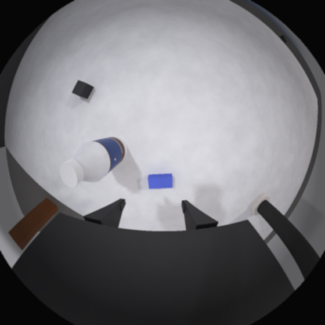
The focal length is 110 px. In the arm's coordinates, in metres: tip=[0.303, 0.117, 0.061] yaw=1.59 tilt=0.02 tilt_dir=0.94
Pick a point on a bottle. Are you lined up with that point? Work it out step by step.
Bottle: pixel (93, 161)
Where the gripper would land: (157, 162)
Gap right in the picture ≈ -0.075 m
Gap up in the picture ≈ 0.037 m
Picture right, in the arm's axes = (cos(yaw), sin(yaw)) = (cos(1.59), sin(1.59)) = (-0.019, 1.000)
Picture up, in the arm's axes = (-sin(yaw), cos(yaw)) = (-1.000, -0.019)
Move = gap right · picture right + gap up · picture up = -0.075 · (-0.019, 1.000) + 0.037 · (-1.000, -0.019) = (-0.036, -0.076) m
Goal = tip + move = (0.303, 0.117) + (-0.036, -0.076) = (0.267, 0.041) m
Distance to move = √((-0.036)² + (-0.076)²) = 0.084 m
Lined up (within 0.02 m)? 0.084 ≥ 0.02, so no
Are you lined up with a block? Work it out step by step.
Block: pixel (160, 181)
Where the gripper would land: (157, 162)
Gap right in the picture ≈ 0.006 m
Gap up in the picture ≈ -0.035 m
Picture right, in the arm's axes = (cos(yaw), sin(yaw)) = (cos(1.59), sin(1.59)) = (-0.019, 1.000)
Picture up, in the arm's axes = (-sin(yaw), cos(yaw)) = (-1.000, -0.019)
Move = gap right · picture right + gap up · picture up = 0.006 · (-0.019, 1.000) + (-0.035) · (-1.000, -0.019) = (0.035, 0.007) m
Goal = tip + move = (0.303, 0.117) + (0.035, 0.007) = (0.338, 0.124) m
Distance to move = √(0.035² + 0.007²) = 0.036 m
Lined up (within 0.02 m)? 0.036 ≥ 0.02, so no
